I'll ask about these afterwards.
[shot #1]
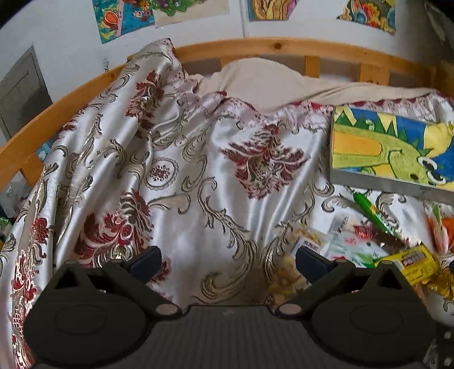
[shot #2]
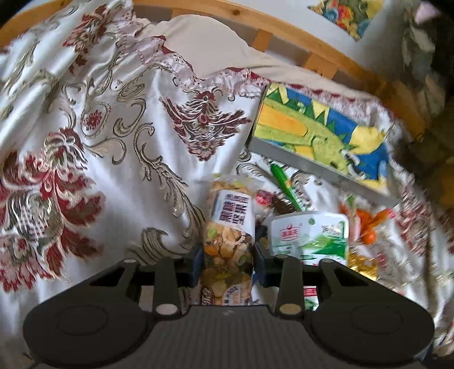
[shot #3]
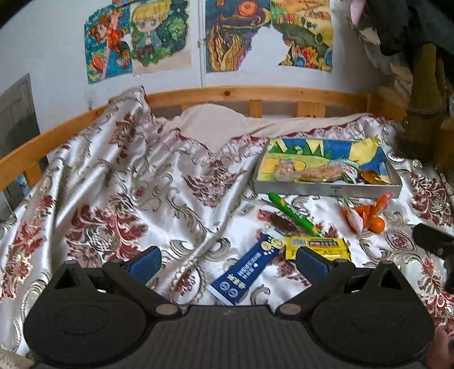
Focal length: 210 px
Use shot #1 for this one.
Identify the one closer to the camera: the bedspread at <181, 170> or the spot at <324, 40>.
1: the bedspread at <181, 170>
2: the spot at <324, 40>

1: the bedspread at <181, 170>

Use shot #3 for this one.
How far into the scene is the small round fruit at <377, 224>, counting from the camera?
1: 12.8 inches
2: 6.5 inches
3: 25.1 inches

1: 12.8 inches

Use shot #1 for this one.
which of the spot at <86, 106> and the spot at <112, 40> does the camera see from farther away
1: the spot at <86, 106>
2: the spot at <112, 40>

2: the spot at <112, 40>

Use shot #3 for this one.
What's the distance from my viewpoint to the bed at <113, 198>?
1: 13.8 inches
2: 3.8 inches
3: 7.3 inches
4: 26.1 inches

1: 13.8 inches

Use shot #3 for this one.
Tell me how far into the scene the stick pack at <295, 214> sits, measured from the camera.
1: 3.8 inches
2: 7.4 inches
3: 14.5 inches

3: 14.5 inches

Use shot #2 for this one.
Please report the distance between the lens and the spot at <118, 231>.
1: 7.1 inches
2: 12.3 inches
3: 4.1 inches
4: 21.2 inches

1: 7.1 inches

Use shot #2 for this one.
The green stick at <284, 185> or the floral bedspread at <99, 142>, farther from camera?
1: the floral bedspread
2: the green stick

2: the green stick

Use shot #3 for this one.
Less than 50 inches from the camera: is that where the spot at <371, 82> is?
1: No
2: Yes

2: Yes

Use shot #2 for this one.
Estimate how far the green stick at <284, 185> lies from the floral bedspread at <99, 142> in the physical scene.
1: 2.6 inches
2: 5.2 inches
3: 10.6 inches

3: 10.6 inches

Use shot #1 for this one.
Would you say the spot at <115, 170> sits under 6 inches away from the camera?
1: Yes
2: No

2: No

